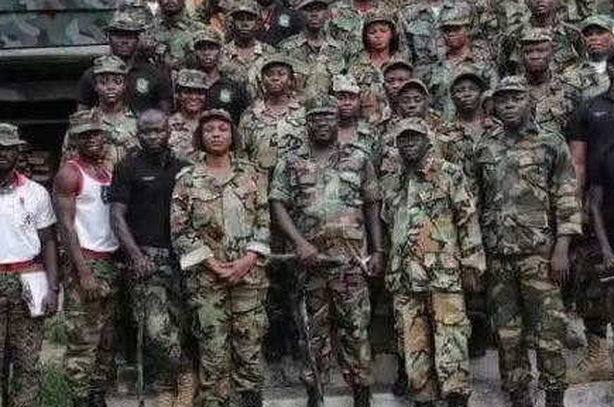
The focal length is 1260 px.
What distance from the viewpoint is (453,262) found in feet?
23.1

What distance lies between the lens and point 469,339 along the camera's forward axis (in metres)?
7.68

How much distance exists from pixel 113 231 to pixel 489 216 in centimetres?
212

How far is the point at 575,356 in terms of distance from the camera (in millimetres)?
7730

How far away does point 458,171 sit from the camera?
7085 mm

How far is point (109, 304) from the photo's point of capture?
711 centimetres

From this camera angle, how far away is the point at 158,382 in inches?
289

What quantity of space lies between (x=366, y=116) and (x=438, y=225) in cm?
101

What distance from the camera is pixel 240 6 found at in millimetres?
8162

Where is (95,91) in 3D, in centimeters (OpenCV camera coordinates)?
(-129, -68, 769)

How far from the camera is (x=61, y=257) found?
7203mm

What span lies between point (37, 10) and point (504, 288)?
491cm

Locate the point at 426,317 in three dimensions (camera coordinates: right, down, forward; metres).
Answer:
(0.68, 0.65, 7.15)

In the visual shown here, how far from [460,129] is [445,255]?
81 cm

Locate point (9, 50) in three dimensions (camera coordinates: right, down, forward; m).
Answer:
(-2.38, -1.23, 10.12)

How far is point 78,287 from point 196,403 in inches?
39.1

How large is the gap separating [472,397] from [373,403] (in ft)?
1.96

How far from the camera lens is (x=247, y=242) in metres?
7.04
